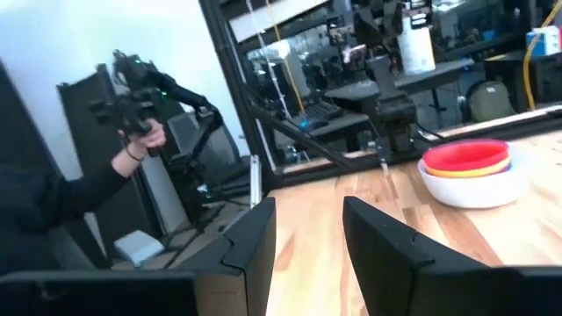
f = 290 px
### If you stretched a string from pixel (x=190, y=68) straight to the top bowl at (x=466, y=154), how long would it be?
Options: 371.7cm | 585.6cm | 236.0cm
236.0cm

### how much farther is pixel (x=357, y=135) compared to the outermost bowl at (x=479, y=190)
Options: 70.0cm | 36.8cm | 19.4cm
70.0cm

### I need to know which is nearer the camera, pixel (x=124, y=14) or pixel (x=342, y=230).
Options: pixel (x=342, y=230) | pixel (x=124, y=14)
pixel (x=342, y=230)

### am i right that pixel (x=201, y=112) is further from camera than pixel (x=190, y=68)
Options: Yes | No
No

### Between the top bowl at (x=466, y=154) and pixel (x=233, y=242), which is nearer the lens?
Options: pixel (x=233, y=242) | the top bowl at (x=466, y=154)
pixel (x=233, y=242)

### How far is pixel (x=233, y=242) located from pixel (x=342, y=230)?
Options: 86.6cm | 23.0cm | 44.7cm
44.7cm

